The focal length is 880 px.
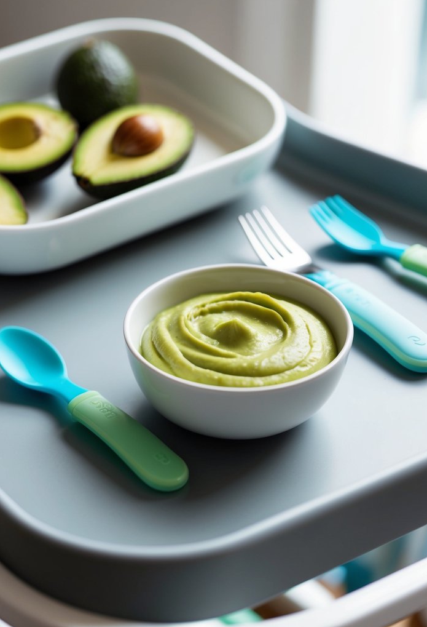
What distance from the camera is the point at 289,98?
58.0 inches

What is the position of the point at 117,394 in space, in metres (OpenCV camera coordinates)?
(-0.07, 0.06, 0.66)

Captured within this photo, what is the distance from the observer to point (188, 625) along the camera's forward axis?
54cm

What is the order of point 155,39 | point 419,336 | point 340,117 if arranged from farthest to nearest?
1. point 340,117
2. point 155,39
3. point 419,336

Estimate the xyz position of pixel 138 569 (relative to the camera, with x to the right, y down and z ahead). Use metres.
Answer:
(-0.04, 0.15, 0.51)

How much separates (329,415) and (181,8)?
85 centimetres

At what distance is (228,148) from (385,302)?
0.31 metres

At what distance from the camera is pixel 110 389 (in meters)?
0.67

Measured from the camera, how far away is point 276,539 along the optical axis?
1.74 ft

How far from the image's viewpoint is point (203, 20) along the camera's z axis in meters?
1.31

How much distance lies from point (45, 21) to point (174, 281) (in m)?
0.70

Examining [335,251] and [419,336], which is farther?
[335,251]

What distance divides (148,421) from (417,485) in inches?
7.5

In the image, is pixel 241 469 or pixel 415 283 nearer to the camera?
pixel 241 469

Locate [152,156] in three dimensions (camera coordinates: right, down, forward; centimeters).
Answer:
(-6, -15, 85)

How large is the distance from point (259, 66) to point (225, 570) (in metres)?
1.06

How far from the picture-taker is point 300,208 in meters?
0.89

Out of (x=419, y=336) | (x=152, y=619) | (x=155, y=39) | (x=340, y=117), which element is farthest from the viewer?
(x=340, y=117)

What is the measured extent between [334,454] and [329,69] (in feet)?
3.26

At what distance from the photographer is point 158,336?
61 centimetres

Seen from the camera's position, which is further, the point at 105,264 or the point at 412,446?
the point at 105,264

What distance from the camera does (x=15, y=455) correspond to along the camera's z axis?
0.61m

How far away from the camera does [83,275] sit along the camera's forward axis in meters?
0.81
